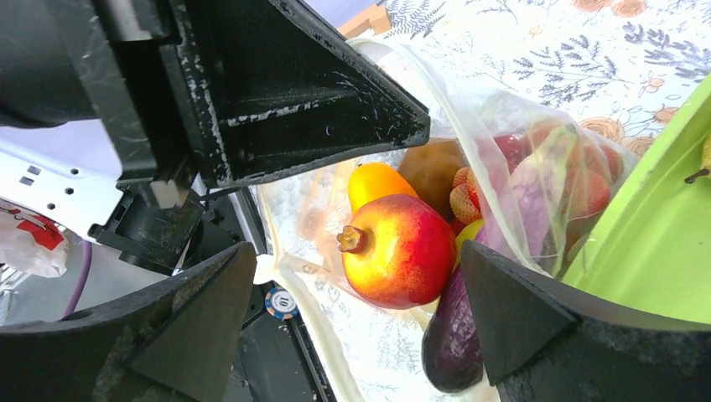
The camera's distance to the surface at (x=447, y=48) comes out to 18 inches.
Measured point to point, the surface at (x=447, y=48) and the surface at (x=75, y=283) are 26 inches apart.
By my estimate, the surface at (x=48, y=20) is 4 inches from the camera.
